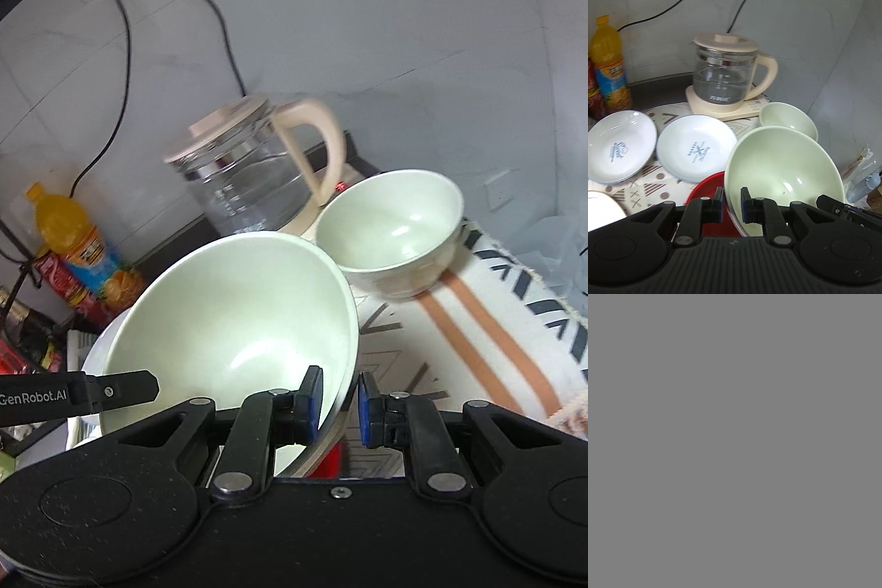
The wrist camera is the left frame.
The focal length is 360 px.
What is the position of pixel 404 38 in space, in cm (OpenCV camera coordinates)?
(17.9, -45.1, 50.4)

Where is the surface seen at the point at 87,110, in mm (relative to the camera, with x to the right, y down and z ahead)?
(-330, -279, 446)

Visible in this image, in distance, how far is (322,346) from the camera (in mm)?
186

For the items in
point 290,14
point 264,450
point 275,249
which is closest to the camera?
point 264,450

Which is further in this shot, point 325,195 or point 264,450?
point 325,195

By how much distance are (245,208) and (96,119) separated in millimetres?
311

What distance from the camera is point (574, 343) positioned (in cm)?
23.6

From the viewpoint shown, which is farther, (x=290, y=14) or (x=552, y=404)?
(x=290, y=14)

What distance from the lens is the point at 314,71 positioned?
20.24 inches

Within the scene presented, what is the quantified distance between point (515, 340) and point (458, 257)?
0.114m

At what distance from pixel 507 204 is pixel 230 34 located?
0.769 metres

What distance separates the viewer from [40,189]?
43.9 cm

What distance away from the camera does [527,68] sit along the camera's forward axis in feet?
1.887

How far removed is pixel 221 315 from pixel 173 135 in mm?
428

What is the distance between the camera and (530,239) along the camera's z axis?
0.826 m

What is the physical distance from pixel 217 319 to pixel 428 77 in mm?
615

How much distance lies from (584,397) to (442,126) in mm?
600

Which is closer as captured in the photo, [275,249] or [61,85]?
[275,249]

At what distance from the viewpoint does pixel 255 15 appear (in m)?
0.432

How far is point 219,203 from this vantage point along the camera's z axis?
417 mm

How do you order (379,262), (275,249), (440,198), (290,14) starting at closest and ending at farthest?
(275,249) < (440,198) < (379,262) < (290,14)

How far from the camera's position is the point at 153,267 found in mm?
613

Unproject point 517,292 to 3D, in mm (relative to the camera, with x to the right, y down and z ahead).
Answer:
(206, -1, 292)
